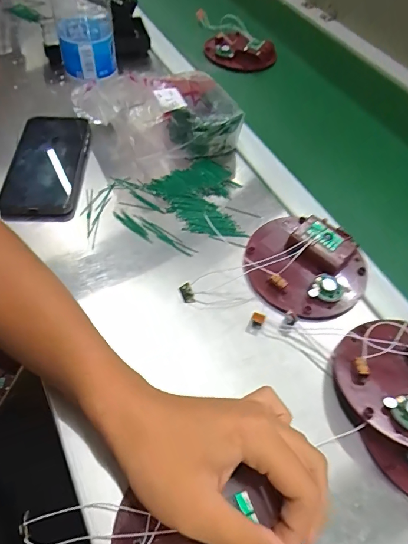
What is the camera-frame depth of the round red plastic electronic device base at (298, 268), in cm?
38.4
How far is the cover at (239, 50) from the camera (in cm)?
64.1
